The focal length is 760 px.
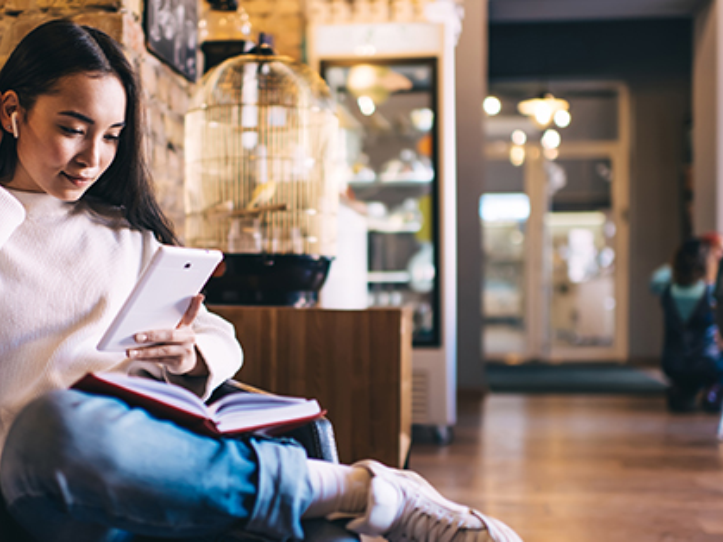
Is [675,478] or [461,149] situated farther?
[461,149]

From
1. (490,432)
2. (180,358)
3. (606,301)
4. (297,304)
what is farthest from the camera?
(606,301)

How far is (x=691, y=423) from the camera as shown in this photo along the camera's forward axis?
15.2 ft

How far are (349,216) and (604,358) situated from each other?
20.8ft

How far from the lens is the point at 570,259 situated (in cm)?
872

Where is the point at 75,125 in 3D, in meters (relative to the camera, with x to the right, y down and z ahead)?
(-0.50, -0.26, 1.29)

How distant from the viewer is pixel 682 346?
507cm

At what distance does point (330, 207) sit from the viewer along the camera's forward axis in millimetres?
2524

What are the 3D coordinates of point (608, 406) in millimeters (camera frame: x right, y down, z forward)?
(1643, 907, 5237)

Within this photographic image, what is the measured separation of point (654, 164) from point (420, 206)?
4994 millimetres

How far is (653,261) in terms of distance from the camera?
8453 mm

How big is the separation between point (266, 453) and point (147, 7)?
1.40m

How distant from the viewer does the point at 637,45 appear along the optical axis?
7067 millimetres

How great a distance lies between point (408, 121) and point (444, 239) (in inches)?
30.3

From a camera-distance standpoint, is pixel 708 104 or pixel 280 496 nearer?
pixel 280 496

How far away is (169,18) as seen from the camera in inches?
85.4

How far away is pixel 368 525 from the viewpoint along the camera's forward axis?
3.75 feet

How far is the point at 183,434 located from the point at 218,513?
0.12m

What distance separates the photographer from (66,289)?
51.4 inches

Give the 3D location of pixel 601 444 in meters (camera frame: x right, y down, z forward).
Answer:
(1.20, 0.87, 3.94)

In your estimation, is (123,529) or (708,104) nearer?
(123,529)

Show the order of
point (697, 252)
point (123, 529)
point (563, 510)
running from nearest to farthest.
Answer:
1. point (123, 529)
2. point (563, 510)
3. point (697, 252)

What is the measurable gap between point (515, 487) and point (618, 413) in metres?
2.19
